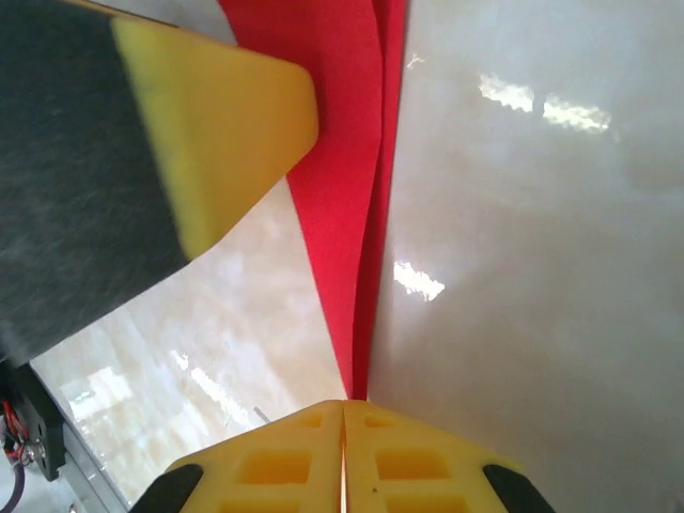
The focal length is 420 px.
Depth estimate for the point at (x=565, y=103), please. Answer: The point at (x=565, y=103) sits 0.061 metres from the camera.
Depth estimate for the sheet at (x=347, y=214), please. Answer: The sheet at (x=347, y=214) sits 0.086 metres from the camera.
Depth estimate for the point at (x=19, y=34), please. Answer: The point at (x=19, y=34) sits 0.044 metres from the camera.
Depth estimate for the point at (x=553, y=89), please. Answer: The point at (x=553, y=89) sits 0.061 metres from the camera.
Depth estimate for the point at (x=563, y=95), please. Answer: The point at (x=563, y=95) sits 0.061 metres from the camera.
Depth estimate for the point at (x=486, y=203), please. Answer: The point at (x=486, y=203) sits 0.071 metres from the camera.
